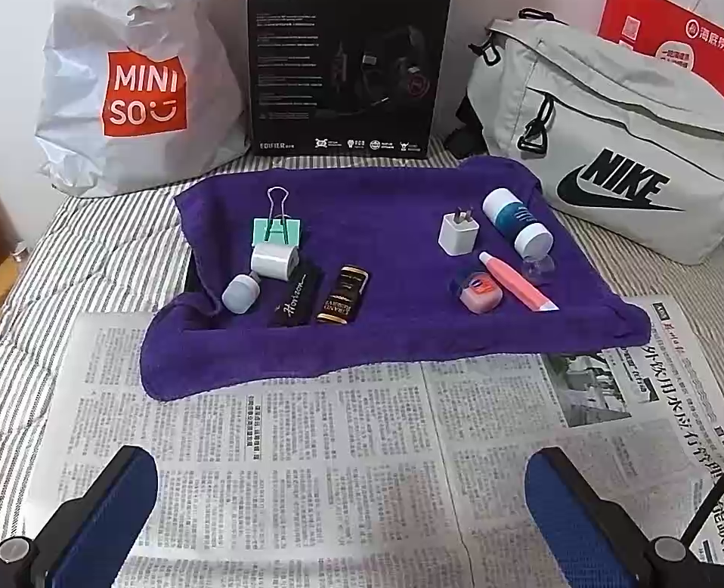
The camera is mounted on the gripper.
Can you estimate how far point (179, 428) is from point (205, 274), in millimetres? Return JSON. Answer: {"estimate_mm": 122}
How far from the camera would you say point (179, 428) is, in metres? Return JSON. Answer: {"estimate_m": 0.277}
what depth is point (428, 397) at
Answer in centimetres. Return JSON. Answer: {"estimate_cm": 31.0}
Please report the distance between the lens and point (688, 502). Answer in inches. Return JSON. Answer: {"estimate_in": 9.7}
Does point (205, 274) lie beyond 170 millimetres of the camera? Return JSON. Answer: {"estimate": true}
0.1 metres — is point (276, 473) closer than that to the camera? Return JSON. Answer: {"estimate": false}
